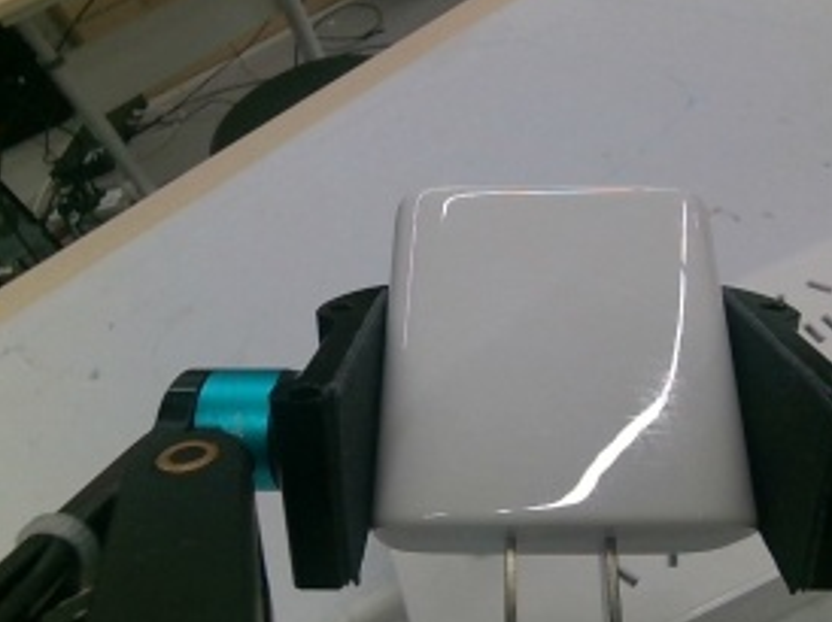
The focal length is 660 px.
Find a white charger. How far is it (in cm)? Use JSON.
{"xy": [566, 450], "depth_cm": 8.9}
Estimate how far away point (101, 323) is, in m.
0.333
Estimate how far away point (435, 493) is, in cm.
8.7
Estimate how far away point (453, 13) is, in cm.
50.4
